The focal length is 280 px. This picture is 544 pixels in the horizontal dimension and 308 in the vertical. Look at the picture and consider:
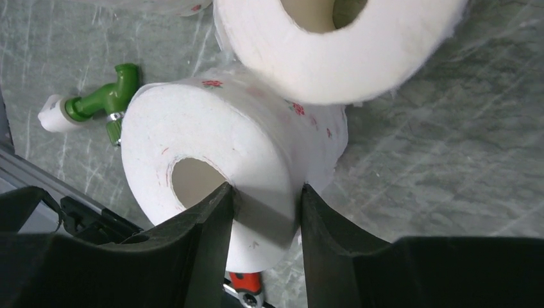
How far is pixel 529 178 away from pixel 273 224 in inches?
7.11

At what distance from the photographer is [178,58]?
0.894 ft

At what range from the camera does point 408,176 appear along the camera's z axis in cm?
21.8

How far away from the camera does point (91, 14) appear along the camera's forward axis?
0.30 meters

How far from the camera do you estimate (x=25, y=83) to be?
1.292ft

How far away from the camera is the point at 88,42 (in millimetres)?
316

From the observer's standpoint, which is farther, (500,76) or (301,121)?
(500,76)

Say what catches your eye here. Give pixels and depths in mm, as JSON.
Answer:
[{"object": "pink-dotted paper towel roll", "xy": [212, 135], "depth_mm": 129}]

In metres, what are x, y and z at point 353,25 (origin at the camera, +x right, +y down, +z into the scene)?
(0.030, -0.050, 0.109)

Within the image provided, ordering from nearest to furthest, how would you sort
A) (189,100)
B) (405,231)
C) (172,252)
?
(172,252) < (189,100) < (405,231)

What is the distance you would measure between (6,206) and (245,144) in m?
0.25

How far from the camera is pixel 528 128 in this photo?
0.18m

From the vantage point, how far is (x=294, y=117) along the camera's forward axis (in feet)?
0.46

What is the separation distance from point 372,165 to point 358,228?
0.15 m

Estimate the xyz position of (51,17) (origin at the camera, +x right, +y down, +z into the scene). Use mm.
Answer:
(-270, -161, 329)

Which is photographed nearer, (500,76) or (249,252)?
(249,252)

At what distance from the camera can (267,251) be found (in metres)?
0.14

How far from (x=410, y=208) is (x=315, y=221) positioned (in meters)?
0.16
